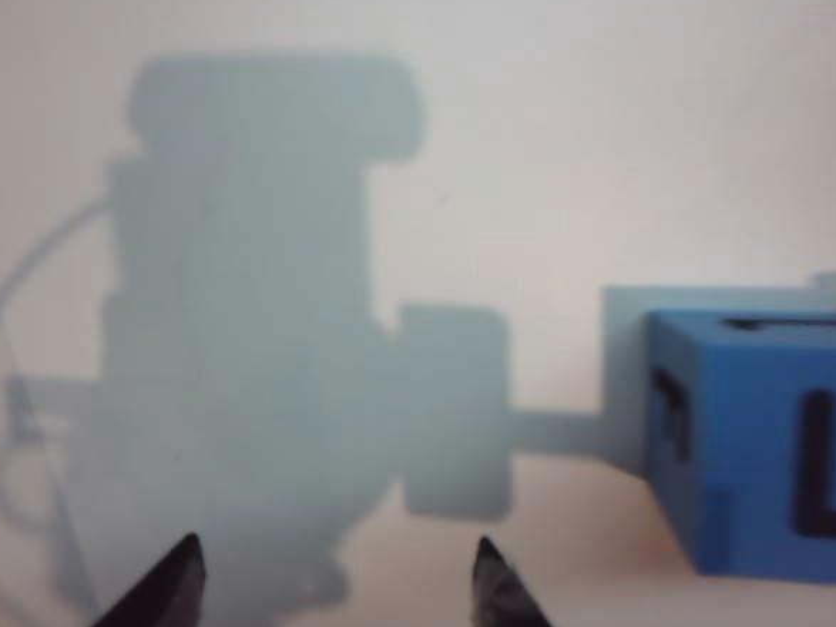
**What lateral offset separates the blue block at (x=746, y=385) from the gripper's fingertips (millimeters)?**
Should be 76 mm to the right.

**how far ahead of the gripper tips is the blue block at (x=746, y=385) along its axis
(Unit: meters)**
Around 0.038 m to go.

